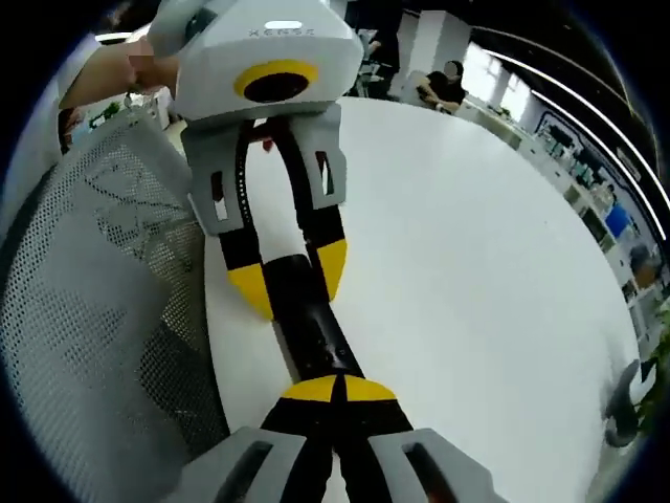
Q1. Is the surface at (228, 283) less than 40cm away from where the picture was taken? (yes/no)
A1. yes

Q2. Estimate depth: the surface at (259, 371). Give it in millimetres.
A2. roughly 133mm

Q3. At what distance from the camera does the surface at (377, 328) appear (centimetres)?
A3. roughly 16.2cm

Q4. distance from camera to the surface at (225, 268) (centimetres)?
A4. roughly 17.5cm

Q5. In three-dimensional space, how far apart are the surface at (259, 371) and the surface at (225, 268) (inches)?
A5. roughly 3.6in

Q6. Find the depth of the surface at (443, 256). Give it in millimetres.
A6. roughly 211mm

